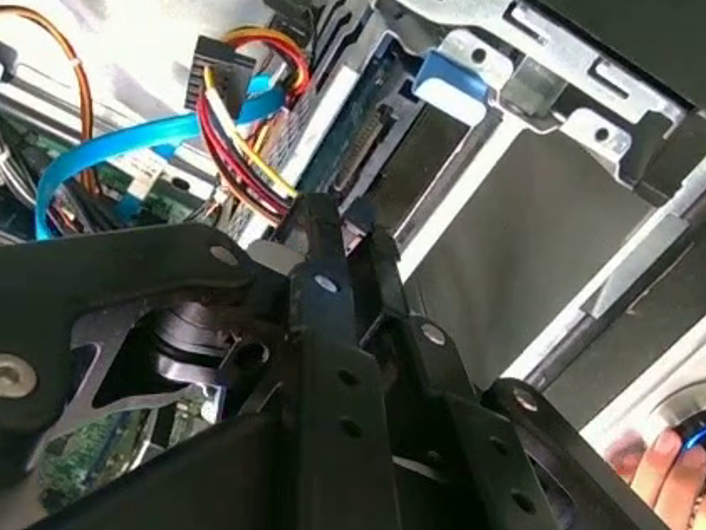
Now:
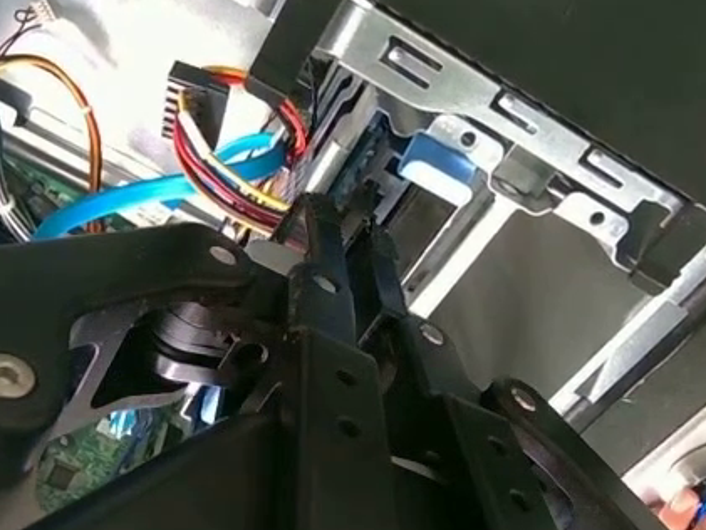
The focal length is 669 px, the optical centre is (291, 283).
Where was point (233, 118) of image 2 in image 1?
hidden
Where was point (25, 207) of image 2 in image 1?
[20, 157]
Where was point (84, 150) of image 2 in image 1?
[72, 104]
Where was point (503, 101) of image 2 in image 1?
[516, 11]
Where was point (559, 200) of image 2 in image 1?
[562, 121]
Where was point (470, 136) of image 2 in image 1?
[481, 53]
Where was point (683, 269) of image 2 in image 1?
[684, 180]
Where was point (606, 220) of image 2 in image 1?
[610, 136]
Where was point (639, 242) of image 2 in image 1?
[642, 157]
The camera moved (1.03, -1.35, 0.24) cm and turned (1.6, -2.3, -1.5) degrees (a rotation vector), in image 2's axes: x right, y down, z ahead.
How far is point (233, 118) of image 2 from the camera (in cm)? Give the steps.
In image 1: hidden, so can't triangulate
Depth by eye ≈ 30.2 cm
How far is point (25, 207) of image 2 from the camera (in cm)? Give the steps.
In image 1: (20, 157)
Lens distortion: small
With the camera's turn undone = (20, 157) rotated by (-1.6, 2.3, 1.5) degrees = (55, 171)
Parallax in y = 171 − 207 = -36 px
Pixels from centre = 171 − 283 = -112 px
Depth = (focal length × move down − pixels from centre × move ahead) / parallax = (669 × (-1.35) − (-112) × 0.24) / (-36) = (-903.15 − (-26.88)) / (-36) = -876.27 / (-36) = 24.3 cm
